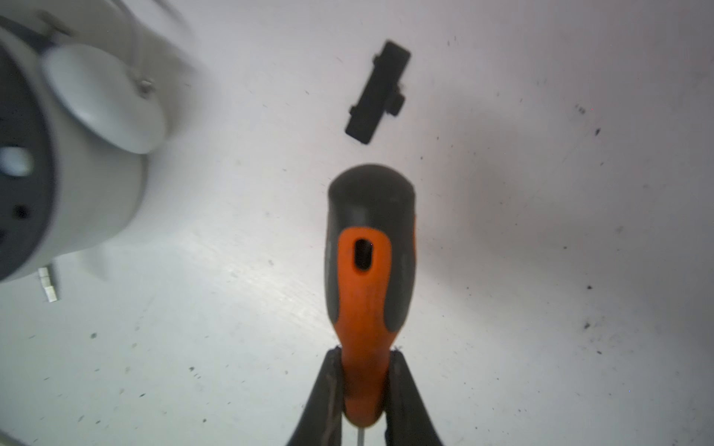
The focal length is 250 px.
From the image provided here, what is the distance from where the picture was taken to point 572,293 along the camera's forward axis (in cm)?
17.0

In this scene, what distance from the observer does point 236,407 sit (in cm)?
17.9

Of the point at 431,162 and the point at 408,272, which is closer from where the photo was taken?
the point at 408,272

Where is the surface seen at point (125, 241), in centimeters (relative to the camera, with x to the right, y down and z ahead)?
(-15.6, 1.2, 16.7)

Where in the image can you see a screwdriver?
[367, 270]

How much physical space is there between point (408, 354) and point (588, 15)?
9.10 inches

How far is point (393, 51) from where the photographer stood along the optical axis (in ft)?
0.51

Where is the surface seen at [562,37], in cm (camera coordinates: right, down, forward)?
(12.6, -10.6, 15.4)

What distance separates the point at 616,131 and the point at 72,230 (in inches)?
12.49

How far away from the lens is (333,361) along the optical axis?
0.08m

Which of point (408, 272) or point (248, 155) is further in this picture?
point (248, 155)

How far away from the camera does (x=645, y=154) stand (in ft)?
0.53

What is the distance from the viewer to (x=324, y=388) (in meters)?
0.07

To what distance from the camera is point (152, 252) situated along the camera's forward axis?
168 millimetres

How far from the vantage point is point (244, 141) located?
16.0 cm

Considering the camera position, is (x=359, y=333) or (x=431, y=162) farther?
(x=431, y=162)

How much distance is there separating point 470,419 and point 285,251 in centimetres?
17.3

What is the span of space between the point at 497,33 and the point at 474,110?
44 millimetres
